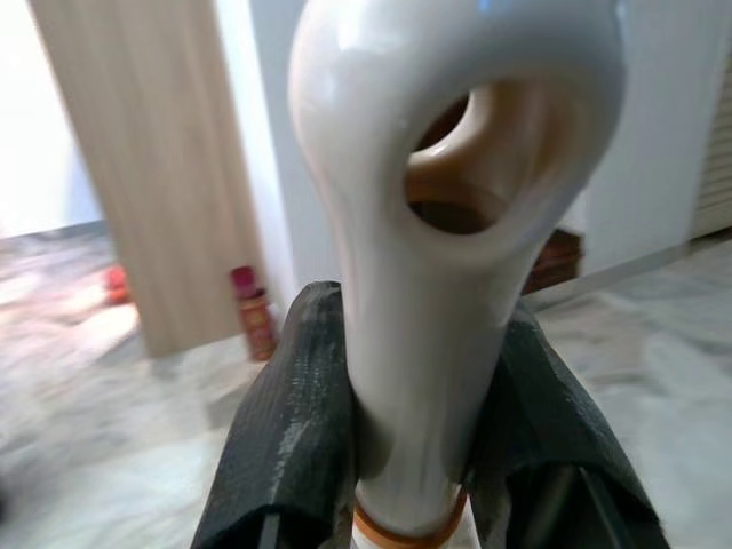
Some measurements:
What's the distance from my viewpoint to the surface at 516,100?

Approximately 6.4 centimetres.

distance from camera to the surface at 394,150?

Approximately 6.2 centimetres.

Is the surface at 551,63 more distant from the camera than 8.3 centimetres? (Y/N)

N.

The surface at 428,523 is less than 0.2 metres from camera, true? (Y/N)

Y.

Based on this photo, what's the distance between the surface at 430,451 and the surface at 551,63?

Approximately 5.4 centimetres.

